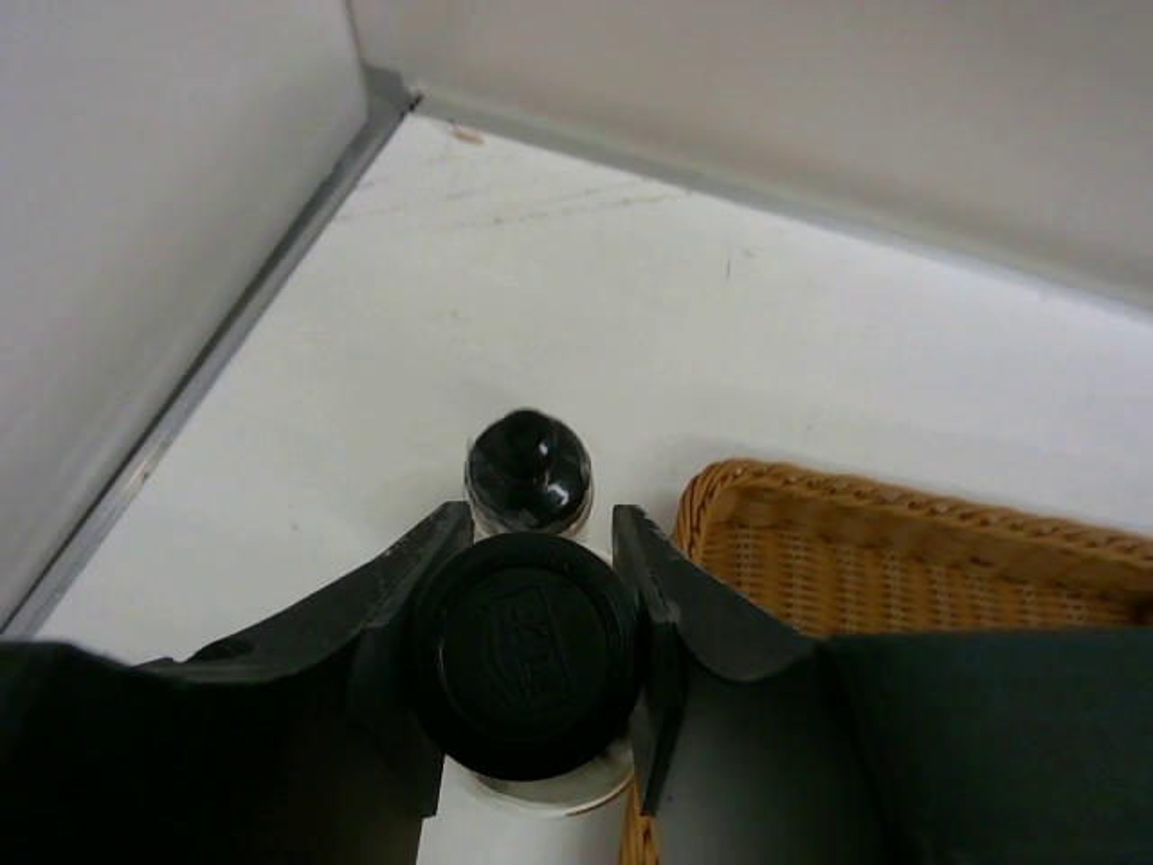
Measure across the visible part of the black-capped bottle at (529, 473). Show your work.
Real size ≈ 5.8 cm
Edges: (465, 473), (591, 473)
Size in pixels = 591 - 465 = 126 px
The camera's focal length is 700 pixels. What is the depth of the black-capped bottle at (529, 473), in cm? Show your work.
Distance from the camera = focal length * real size / size in pixels = 700 * 5.8 / 126 = 32.2 cm
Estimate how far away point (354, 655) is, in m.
0.071
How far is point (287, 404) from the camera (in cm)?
45.6
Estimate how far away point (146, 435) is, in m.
0.490
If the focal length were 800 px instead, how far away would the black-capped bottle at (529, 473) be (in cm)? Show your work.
Distance from the camera = focal length * real size / size in pixels = 800 * 5.8 / 126 = 36.8 cm
